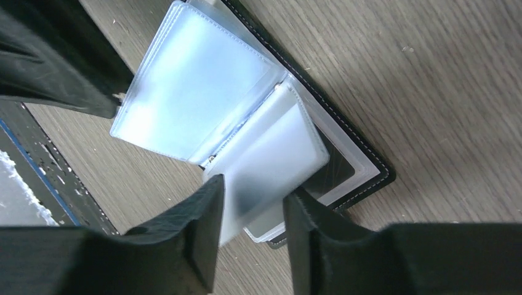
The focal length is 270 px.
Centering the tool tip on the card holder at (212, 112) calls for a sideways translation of 2.3 centimeters left.
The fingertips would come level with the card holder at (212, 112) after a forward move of 3.4 centimeters.
